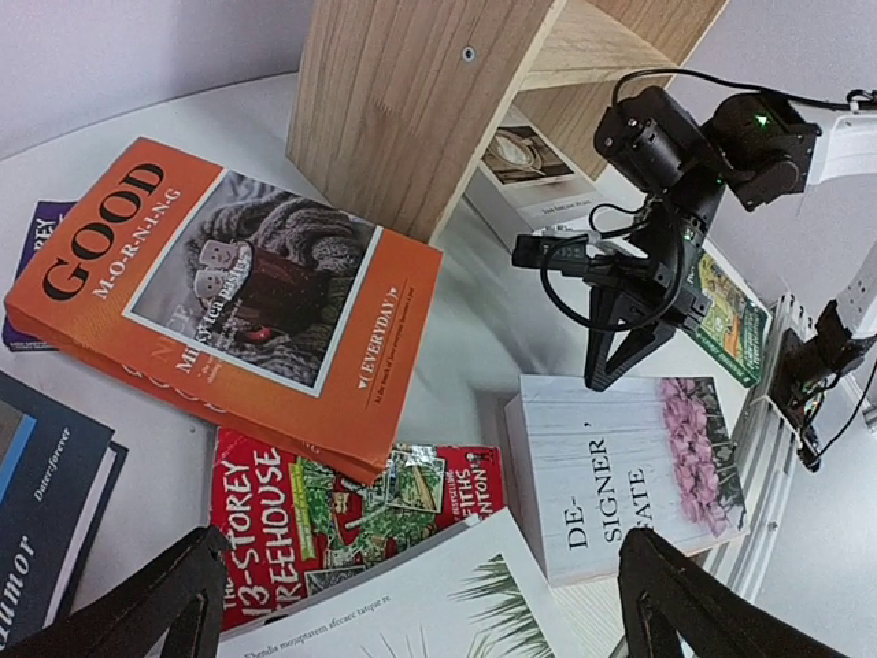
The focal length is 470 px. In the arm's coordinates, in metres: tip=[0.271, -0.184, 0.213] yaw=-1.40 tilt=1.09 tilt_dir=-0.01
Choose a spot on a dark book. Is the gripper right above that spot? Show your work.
Dark book: pixel (59, 466)
Going straight down, the gripper lands at: (320, 588)
Error right in the picture ≈ -0.166 m
Error up in the picture ≈ 0.038 m
Picture right, in the arm's axes = (cos(yaw), sin(yaw)) = (cos(-1.40), sin(-1.40)) = (0.170, -0.985)
Picture up, in the arm's axes = (-sin(yaw), cos(yaw)) = (0.985, 0.170)
Move = error right × picture right + error up × picture up = -0.166 × (0.170, -0.985) + 0.038 × (0.985, 0.170) = (0.009, 0.170) m
Target = tip + move = (0.271, -0.184) + (0.009, 0.170) = (0.280, -0.014) m
Distance to move = √(0.009² + 0.170²) = 0.170 m
Lined up (within 0.02 m)? 0.170 ≥ 0.02, so no
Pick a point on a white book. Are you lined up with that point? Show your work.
White book: pixel (617, 459)
Going straight down, the gripper lands at: (320, 588)
Error right in the picture ≈ 0.213 m
Error up in the picture ≈ 0.095 m
Picture right, in the arm's axes = (cos(yaw), sin(yaw)) = (cos(-1.40), sin(-1.40)) = (0.170, -0.985)
Picture up, in the arm's axes = (-sin(yaw), cos(yaw)) = (0.985, 0.170)
Move = error right × picture right + error up × picture up = 0.213 × (0.170, -0.985) + 0.095 × (0.985, 0.170) = (0.130, -0.194) m
Target = tip + move = (0.271, -0.184) + (0.130, -0.194) = (0.401, -0.378) m
Distance to move = √(0.130² + (-0.194)²) = 0.234 m
Lined up (within 0.02 m)? 0.234 ≥ 0.02, so no
